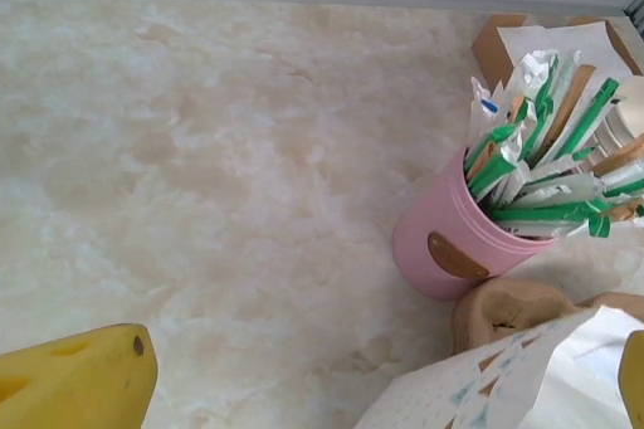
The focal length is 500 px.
- hand move to the paper bag at pixel (x=531, y=399): Right 5.2 cm; down 8.0 cm; forward 5.5 cm.
- the pink cup distance (gripper tips): 30.9 cm.
